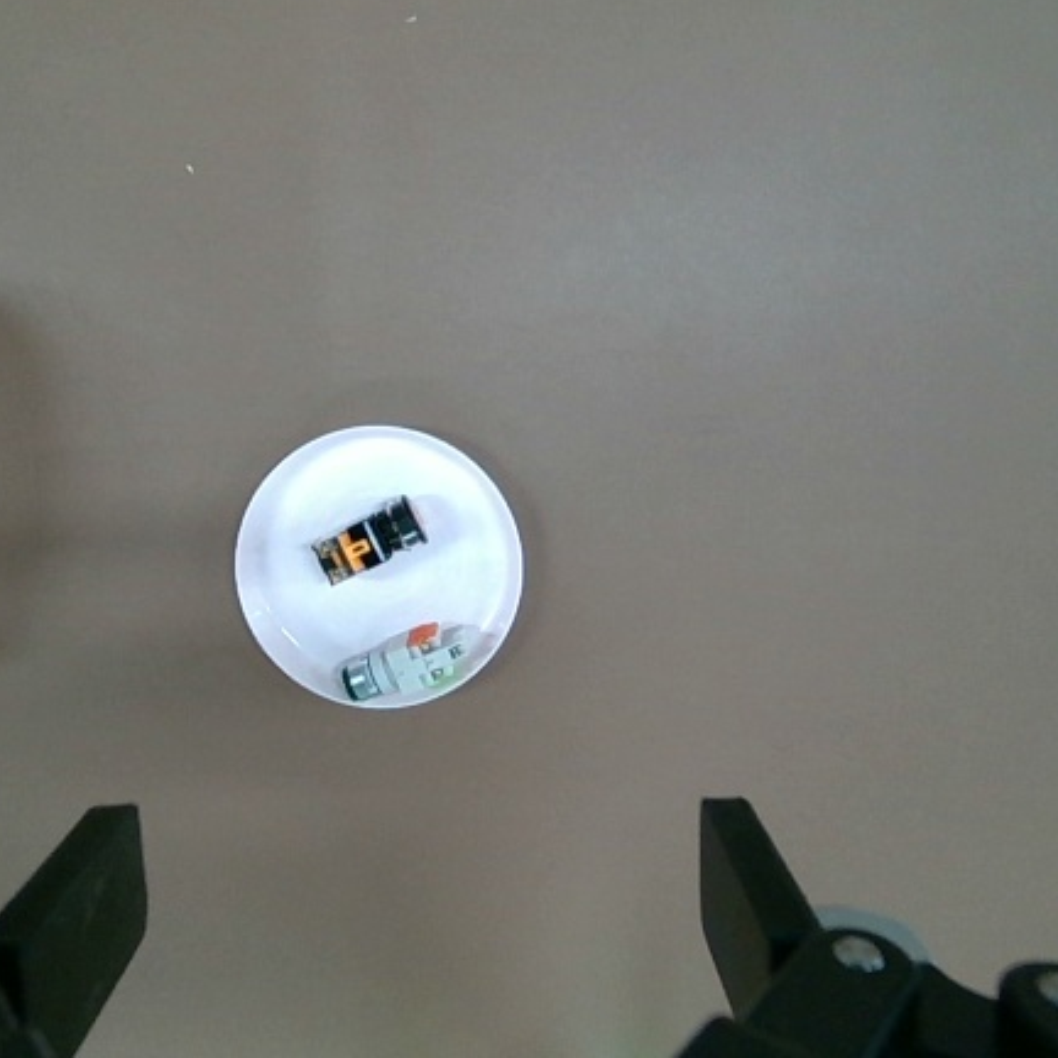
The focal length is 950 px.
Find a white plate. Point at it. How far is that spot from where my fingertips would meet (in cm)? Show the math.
Where the fingertips would meet: pixel (420, 819), depth ≈ 16.4 cm
White plate: pixel (312, 623), depth ≈ 62.2 cm
Ahead = object depth - fingertip depth = 62.2 - 16.4 = 45.8 cm
Right of the fingertips ≈ -10.1 cm
Down from the fingertips ≈ 3.8 cm
Total distance = √(ahead² + right² + down²) = √(45.8² + (-10.1)² + 3.8²) = 47.1 cm
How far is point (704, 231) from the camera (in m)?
0.595
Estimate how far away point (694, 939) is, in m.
0.646
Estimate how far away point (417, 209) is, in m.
0.598
